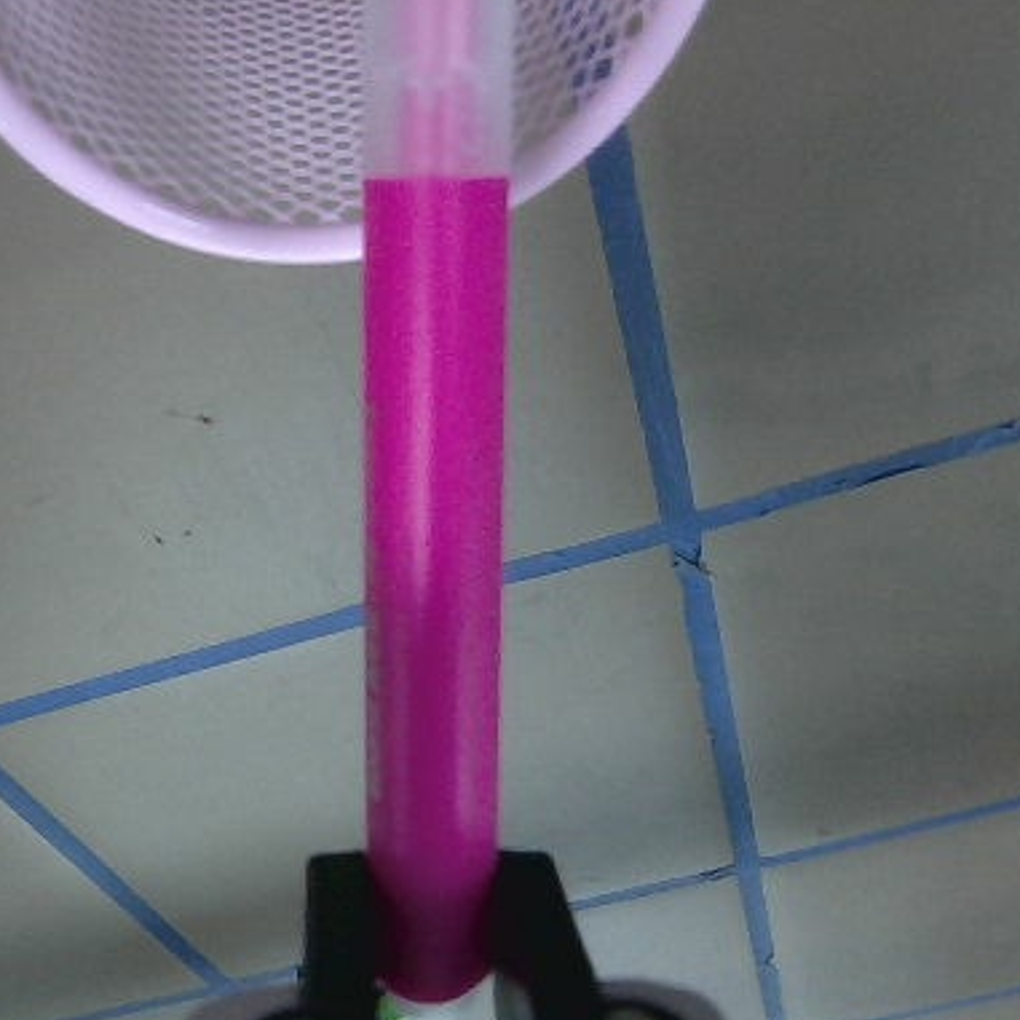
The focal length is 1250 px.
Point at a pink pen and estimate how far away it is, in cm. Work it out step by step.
Pixel: (437, 539)
Edge pixels: (364, 421), (503, 423)
Apparent size = √((503 − 364)² + (423 − 421)²) = 139 px
Real size ≈ 1.4 cm
Distance from the camera = focal length × real size / apparent size = 1250 × 1.4 / 139 = 12.6 cm
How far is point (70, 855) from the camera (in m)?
0.466
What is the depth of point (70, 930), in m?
0.514
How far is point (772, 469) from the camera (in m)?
0.346
